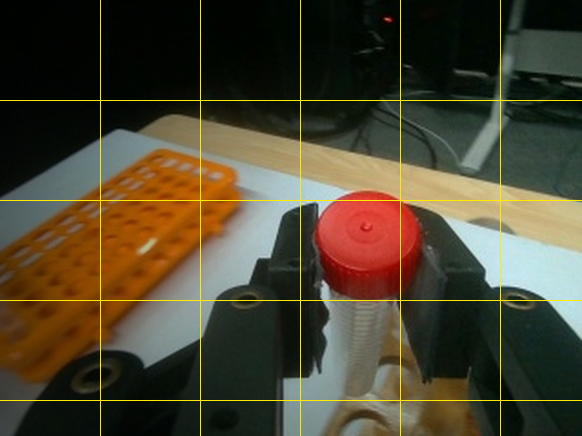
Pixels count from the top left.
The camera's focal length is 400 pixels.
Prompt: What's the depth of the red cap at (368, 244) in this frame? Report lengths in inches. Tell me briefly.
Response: The camera is 2.8 in from the red cap at (368, 244).

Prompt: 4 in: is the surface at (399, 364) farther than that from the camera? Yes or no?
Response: Yes

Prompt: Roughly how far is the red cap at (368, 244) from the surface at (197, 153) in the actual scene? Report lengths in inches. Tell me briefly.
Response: They're about 19.7 in apart.

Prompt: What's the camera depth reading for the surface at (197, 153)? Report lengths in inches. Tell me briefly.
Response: Roughly 21.4 in from the viewpoint.

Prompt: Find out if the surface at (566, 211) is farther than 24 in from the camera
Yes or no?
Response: No

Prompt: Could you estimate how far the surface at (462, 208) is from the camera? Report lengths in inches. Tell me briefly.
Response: Its depth is about 16.0 in.

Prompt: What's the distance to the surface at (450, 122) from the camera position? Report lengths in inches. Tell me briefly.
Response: Estimated at 66.2 in.

